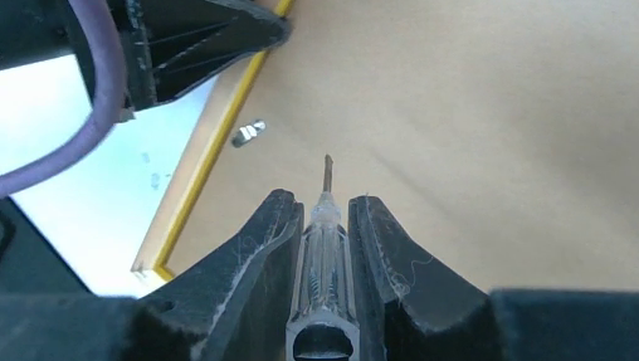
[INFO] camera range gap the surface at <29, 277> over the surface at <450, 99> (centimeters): 16.6
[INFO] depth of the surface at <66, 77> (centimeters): 37.4
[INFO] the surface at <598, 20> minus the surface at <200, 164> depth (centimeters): -10.5
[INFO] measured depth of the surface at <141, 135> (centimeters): 35.2
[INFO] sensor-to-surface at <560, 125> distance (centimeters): 24.2
